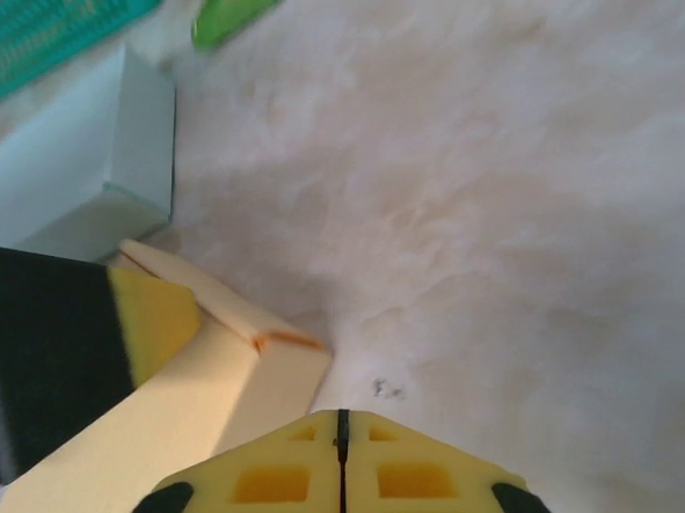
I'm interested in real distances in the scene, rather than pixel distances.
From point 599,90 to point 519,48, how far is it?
0.127 ft

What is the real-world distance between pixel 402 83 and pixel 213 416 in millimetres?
161

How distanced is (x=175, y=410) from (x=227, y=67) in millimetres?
211

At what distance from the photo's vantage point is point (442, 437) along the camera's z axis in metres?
0.155

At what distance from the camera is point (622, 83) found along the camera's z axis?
0.521 ft

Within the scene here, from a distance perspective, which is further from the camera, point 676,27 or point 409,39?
point 409,39

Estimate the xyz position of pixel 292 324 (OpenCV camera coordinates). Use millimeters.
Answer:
(-22, 30, 201)

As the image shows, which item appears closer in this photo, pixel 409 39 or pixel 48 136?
pixel 409 39

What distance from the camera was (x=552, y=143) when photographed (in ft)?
0.544

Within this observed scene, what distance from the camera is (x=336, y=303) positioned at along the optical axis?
0.193 m

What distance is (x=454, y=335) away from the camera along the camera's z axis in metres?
0.163

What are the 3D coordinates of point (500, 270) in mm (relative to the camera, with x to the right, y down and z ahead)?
(56, 5, 162)

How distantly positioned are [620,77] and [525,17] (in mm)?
49

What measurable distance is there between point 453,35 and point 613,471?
0.585 feet

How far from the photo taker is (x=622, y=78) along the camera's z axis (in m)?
0.159

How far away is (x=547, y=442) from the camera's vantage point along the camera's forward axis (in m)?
0.139

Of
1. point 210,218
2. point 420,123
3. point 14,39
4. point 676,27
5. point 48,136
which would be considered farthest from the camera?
point 14,39

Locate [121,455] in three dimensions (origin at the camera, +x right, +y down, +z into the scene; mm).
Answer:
(-83, 75, 168)

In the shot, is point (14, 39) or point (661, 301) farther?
point (14, 39)

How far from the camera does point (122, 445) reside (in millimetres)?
170

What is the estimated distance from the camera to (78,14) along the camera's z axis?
34.5cm

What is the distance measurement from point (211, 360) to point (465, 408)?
89 mm

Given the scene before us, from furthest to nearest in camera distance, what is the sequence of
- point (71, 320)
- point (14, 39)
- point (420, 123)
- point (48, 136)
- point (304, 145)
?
point (14, 39)
point (48, 136)
point (304, 145)
point (420, 123)
point (71, 320)
